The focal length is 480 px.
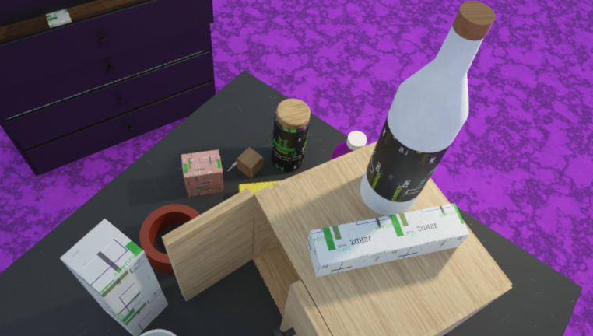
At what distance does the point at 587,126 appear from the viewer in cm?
226.1

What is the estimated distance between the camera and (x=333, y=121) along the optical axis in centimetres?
213.6

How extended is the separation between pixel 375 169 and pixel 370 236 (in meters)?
0.080

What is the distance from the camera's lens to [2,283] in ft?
2.491

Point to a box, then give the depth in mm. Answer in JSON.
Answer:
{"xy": [117, 277], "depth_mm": 563}

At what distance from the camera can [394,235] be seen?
22.41 inches

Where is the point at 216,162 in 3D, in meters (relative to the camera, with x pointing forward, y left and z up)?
(0.831, 0.138, 0.009)

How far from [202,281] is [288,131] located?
277 millimetres

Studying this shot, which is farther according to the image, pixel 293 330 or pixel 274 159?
pixel 274 159

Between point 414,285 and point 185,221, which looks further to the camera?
point 185,221

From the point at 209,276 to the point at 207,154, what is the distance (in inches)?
8.44

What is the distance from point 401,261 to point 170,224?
0.424m

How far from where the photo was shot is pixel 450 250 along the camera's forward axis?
0.607m

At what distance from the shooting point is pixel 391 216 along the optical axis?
0.582 m

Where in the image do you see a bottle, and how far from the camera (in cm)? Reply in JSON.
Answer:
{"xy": [425, 117], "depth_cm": 46.4}

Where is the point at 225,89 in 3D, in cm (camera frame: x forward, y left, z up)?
(101.3, 15.1, 16.6)

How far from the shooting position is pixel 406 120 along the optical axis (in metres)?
0.477

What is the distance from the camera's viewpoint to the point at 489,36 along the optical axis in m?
2.545

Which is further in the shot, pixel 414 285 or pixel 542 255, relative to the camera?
pixel 542 255
